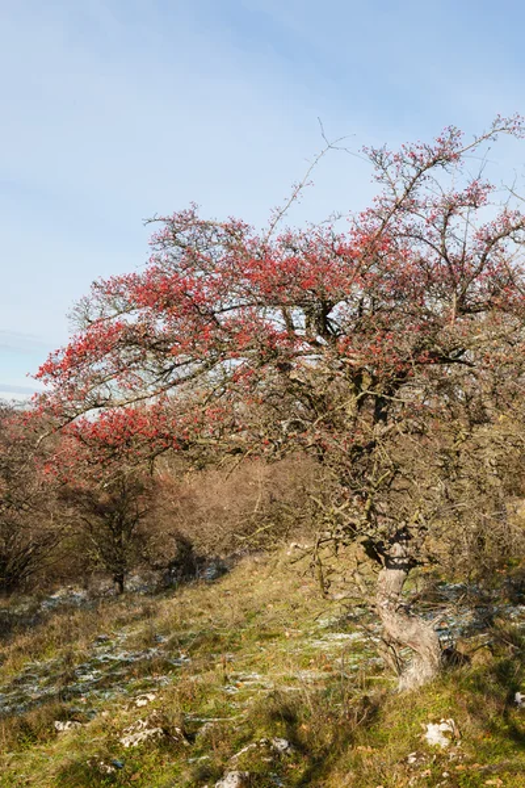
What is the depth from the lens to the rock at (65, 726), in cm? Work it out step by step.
Edge pixels: (53, 726), (81, 725)
Physical size parallel to the image plane ≈ 32.7 cm
Size in pixels = √((81 − 53)² + (726 − 725)²) = 28 px
Focal length ≈ 570 px
Distance from the camera = focal length × physical size ÷ size in pixels = 570 × 32.7 ÷ 28 = 665.7 cm
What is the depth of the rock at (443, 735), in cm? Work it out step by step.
Edge pixels: (424, 734), (458, 734)
Physical size parallel to the image plane ≈ 33.4 cm
Size in pixels = 458 − 424 = 34 px
Distance from the camera = focal length × physical size ÷ size in pixels = 570 × 33.4 ÷ 34 = 559.9 cm
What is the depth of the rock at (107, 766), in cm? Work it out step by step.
Edge pixels: (86, 765), (123, 767)
Physical size parallel to the image plane ≈ 36.4 cm
Size in pixels = √((123 − 86)² + (767 − 765)²) = 37 px
Distance from the camera = focal length × physical size ÷ size in pixels = 570 × 36.4 ÷ 37 = 560.8 cm
